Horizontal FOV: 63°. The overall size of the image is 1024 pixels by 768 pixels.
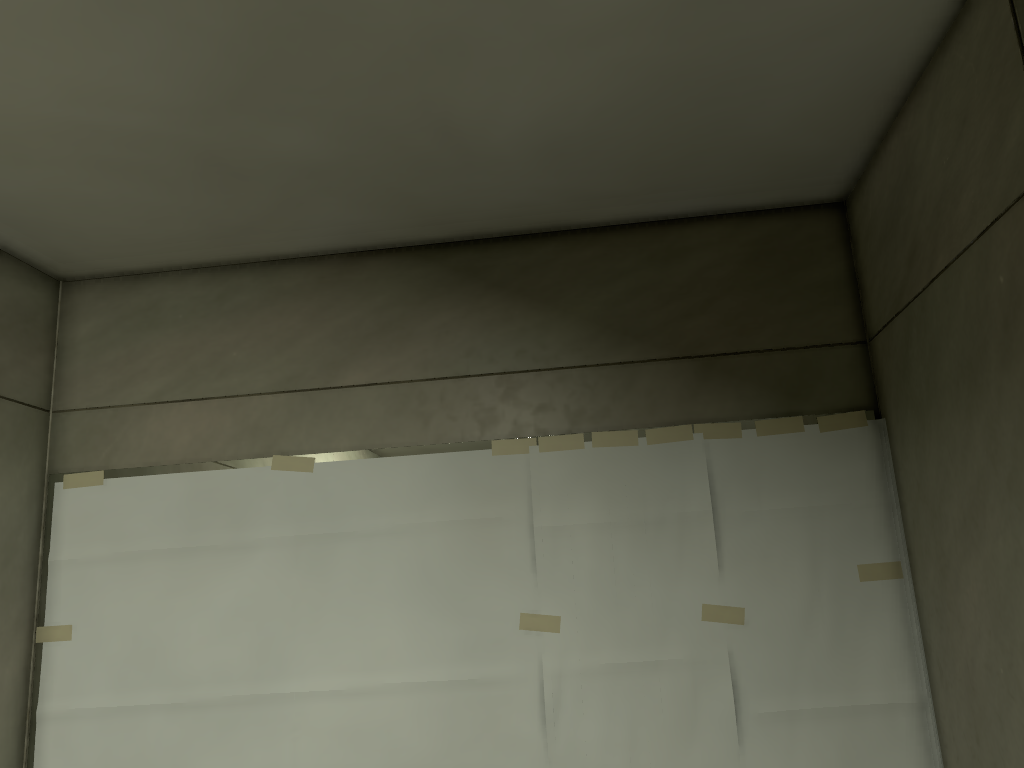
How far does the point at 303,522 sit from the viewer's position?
1.305 m

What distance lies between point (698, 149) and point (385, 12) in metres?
0.490

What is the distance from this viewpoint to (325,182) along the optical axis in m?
1.172

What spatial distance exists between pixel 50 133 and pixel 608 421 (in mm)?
842

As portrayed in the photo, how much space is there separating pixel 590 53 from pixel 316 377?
69.7 centimetres

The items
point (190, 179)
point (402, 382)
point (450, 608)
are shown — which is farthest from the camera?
point (402, 382)

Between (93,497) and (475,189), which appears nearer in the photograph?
(475,189)

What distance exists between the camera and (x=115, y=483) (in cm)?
135.8

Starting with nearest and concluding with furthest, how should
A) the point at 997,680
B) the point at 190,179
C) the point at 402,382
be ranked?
the point at 997,680 < the point at 190,179 < the point at 402,382

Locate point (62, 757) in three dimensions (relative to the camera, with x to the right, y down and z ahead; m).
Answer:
(-0.680, 0.565, 1.264)

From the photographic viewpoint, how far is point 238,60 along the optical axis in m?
0.899

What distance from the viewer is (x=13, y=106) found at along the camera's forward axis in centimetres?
95.6

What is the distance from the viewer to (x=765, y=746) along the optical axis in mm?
1153

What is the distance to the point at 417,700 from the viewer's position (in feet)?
4.012

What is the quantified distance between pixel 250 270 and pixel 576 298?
1.831ft

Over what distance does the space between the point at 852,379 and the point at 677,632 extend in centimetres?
46.1

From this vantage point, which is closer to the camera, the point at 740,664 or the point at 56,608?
the point at 740,664

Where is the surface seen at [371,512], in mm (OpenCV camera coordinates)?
(-218, 199, 1296)

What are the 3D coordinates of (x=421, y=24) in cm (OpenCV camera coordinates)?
(-9.3, -37.0, 85.9)

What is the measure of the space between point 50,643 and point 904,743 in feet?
4.167

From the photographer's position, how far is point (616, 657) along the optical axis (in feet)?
3.941

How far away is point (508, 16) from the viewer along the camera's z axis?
2.805ft
